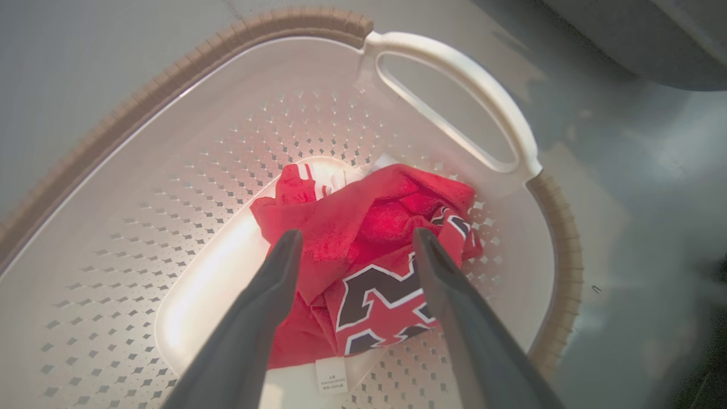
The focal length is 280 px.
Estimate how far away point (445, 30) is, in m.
0.33
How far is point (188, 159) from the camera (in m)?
0.16
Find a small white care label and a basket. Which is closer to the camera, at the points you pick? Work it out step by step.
Small white care label: at (331, 365), depth ≈ 24.2 cm
Basket: at (134, 246), depth ≈ 17.5 cm
Depths: 17.5 < 24.2
Closer: basket
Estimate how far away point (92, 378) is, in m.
0.17
